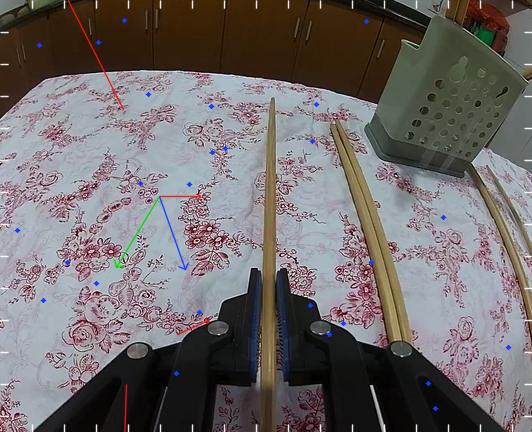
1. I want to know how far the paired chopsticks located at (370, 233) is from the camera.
16.0 centimeters.
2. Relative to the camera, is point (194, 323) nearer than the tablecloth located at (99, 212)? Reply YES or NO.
YES.
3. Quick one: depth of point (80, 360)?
8.8 centimeters.
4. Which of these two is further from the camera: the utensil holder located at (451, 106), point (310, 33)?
Point (310, 33).
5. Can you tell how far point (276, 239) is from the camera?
15.1 centimeters.
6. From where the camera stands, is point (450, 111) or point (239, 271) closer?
Point (239, 271).
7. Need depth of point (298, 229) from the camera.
15.9 centimeters.
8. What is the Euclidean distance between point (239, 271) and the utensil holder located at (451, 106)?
21.8 centimeters.
